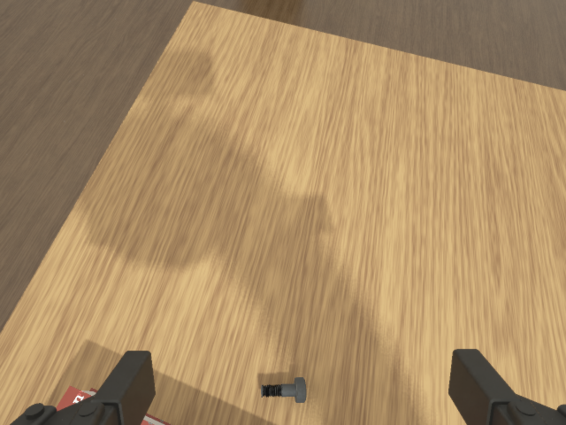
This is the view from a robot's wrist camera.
Question: Between the bolt at (286, 390) and pixel (443, 232), which is at greater depth?
(1) the bolt at (286, 390) (2) pixel (443, 232)
Answer: 2

Question: Between pixel (345, 400) and pixel (447, 220), which is at greater depth?
(1) pixel (447, 220) (2) pixel (345, 400)
Answer: 1

Question: Between pixel (33, 64) and pixel (77, 338), which is at greater depth?
(1) pixel (33, 64) (2) pixel (77, 338)
Answer: 1

